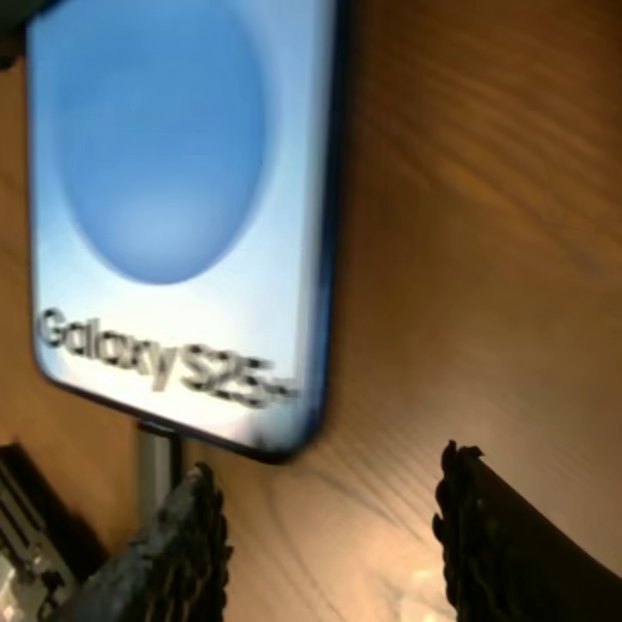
1. left or right of the jaws: the phone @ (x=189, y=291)
left
2. how far do I still have to push forward to be even with the phone
(Unit: mm) Digits only.
21
